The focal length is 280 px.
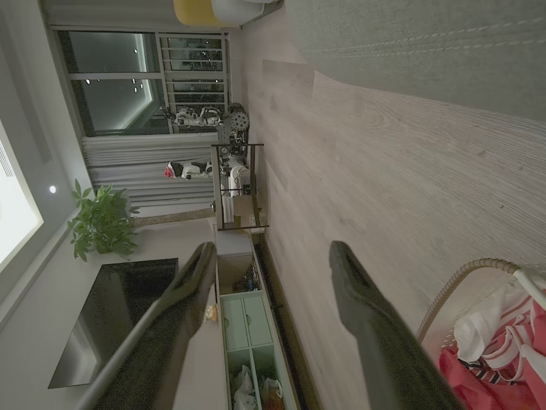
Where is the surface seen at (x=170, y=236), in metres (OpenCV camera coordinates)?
(-1.182, 0.360, 3.276)

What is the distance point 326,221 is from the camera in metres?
1.25

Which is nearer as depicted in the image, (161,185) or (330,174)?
(330,174)

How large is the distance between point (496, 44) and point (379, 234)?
77.4cm

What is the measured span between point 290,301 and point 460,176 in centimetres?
174.2

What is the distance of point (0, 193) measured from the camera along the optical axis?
2984 mm

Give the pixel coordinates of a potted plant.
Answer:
[103, 222]

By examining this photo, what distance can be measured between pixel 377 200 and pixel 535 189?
43.4 cm

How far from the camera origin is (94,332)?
208.1cm

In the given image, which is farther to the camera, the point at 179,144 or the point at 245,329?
the point at 179,144

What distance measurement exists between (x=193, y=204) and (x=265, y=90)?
7.193ft

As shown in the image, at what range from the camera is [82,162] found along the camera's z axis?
379.3 cm

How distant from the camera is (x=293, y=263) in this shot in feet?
6.19

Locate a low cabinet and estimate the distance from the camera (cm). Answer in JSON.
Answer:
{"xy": [248, 336], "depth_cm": 179.1}

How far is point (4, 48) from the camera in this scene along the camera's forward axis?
2936 millimetres

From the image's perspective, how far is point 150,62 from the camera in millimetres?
3663

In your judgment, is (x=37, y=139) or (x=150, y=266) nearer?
(x=150, y=266)

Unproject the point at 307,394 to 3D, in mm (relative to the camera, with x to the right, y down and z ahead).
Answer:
(227, 1225, 1835)

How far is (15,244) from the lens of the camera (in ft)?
9.62
